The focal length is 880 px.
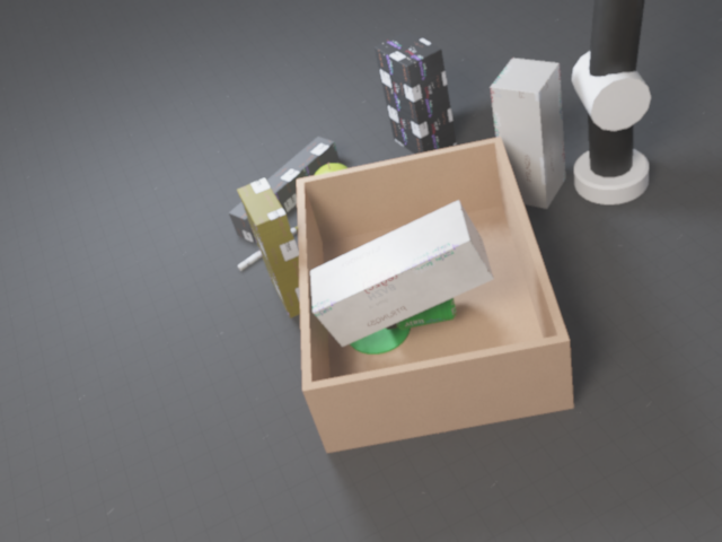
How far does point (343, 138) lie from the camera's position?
155.0cm

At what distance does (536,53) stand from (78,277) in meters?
0.905

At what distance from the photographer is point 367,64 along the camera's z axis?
1719 mm

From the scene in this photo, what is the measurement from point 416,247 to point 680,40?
817 mm

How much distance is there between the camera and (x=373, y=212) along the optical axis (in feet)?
4.328

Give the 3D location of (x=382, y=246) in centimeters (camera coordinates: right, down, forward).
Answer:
(2.7, -3.0, 107.5)

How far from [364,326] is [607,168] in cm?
45.0

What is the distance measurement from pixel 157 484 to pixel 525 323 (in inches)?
20.02

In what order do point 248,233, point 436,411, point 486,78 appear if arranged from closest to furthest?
point 436,411
point 248,233
point 486,78

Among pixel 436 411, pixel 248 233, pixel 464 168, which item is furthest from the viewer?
pixel 248 233

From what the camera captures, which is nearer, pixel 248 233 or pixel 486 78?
pixel 248 233

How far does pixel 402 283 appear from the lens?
1.040m

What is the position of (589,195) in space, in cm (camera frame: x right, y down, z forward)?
(33.5, -11.0, 128.9)

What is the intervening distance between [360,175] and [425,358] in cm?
29.7

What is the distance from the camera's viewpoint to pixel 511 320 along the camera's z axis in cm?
115.7

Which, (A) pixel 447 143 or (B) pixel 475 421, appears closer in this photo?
(B) pixel 475 421

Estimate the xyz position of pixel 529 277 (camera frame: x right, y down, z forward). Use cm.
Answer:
(21.9, 0.8, 114.1)

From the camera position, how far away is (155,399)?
1.187 metres

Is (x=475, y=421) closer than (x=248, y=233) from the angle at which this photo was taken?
Yes

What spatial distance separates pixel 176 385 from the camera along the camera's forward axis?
47.13 inches

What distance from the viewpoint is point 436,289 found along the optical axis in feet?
3.446

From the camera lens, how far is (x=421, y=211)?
4.345ft
